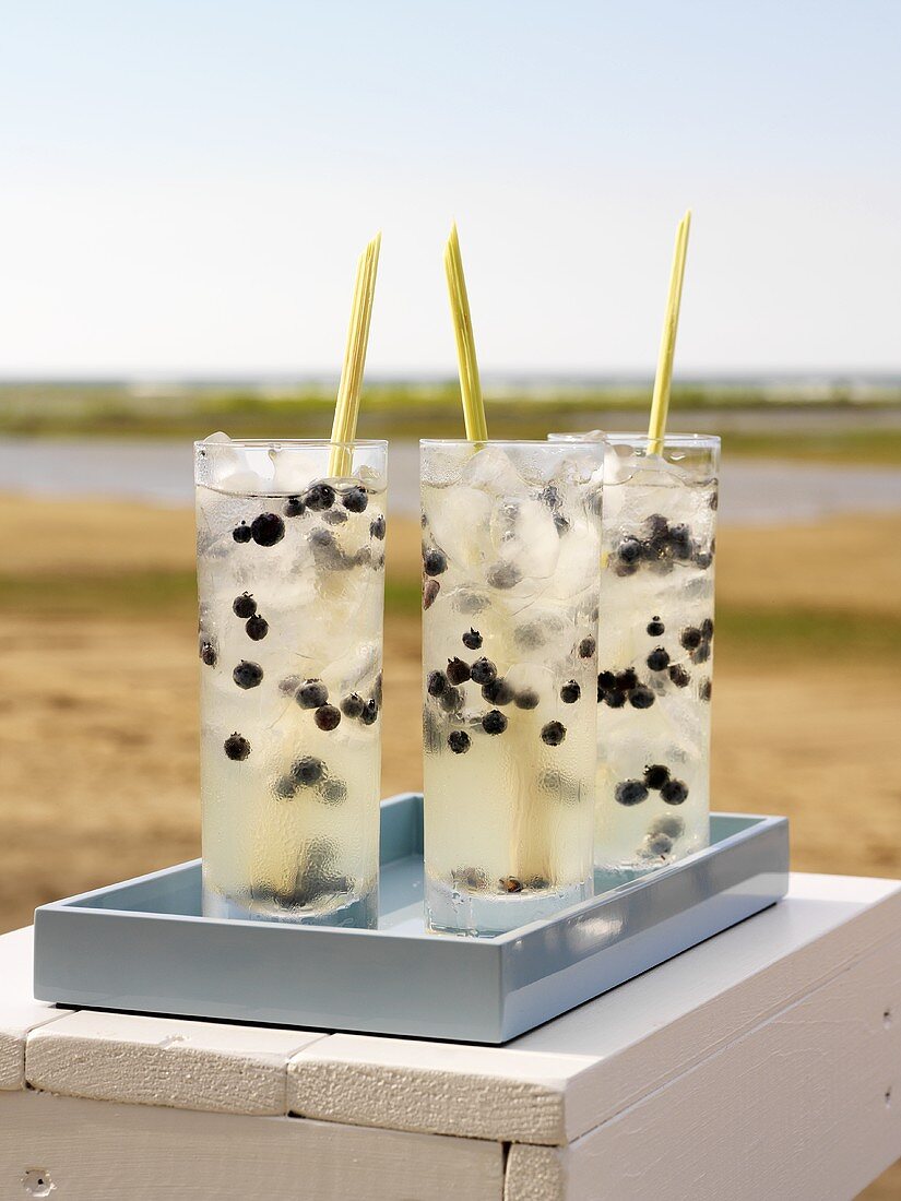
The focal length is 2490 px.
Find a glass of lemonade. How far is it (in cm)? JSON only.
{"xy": [507, 679], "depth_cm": 84.4}
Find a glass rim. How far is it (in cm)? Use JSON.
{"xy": [295, 443], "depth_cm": 84.3}
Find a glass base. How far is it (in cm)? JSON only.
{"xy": [296, 916], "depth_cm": 83.9}
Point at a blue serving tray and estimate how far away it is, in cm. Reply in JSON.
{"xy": [401, 955], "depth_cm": 79.5}
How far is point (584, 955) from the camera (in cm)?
83.0
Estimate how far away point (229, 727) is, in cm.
84.7
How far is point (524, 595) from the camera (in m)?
0.846
